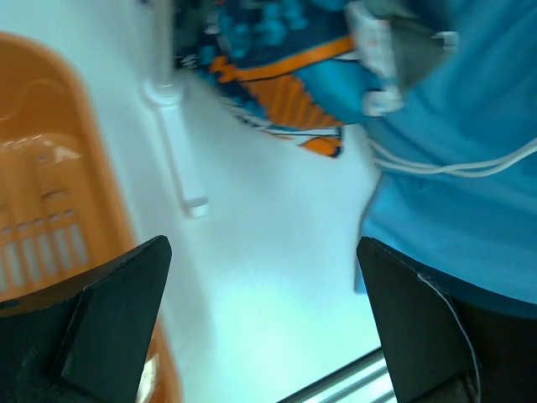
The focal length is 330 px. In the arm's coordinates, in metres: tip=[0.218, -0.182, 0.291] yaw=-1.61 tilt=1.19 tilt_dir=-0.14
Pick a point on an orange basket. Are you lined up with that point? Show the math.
Orange basket: pixel (64, 224)
Where the gripper would land if lowered straight down: (213, 286)
Error right in the picture ≈ -0.178 m
Error up in the picture ≈ 0.064 m
Picture right, in the arm's axes = (cos(yaw), sin(yaw)) = (cos(-1.61), sin(-1.61)) = (-0.039, -0.999)
Picture up, in the arm's axes = (-sin(yaw), cos(yaw)) = (0.999, -0.039)
Move = error right × picture right + error up × picture up = -0.178 × (-0.039, -0.999) + 0.064 × (0.999, -0.039) = (0.071, 0.175) m
New position = tip + move = (0.218, -0.182) + (0.071, 0.175) = (0.289, -0.007) m
Length of the move = √(0.071² + 0.175²) = 0.189 m
Lined up (within 0.02 m)? 0.189 ≥ 0.02, so no
